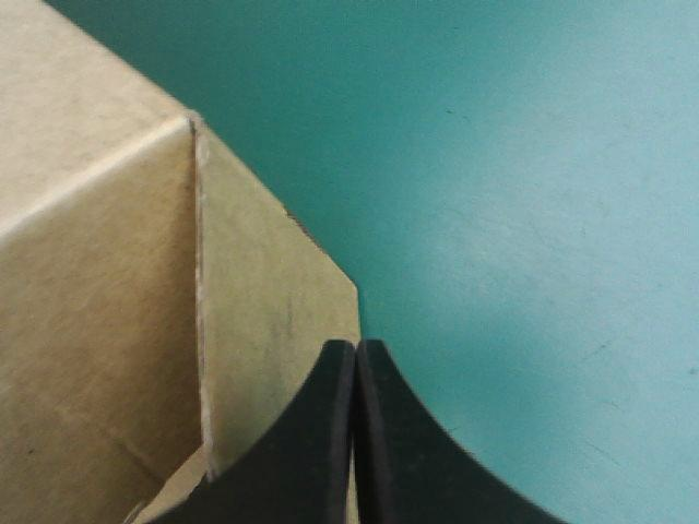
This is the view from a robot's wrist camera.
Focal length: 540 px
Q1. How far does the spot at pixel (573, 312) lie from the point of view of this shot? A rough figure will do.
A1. 26 cm

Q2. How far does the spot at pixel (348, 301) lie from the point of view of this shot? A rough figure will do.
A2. 26 cm

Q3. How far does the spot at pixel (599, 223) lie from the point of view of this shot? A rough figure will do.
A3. 27 cm

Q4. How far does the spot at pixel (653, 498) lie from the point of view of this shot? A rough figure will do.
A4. 24 cm

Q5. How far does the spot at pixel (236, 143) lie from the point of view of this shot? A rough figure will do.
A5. 33 cm

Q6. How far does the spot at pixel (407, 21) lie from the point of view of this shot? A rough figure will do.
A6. 31 cm

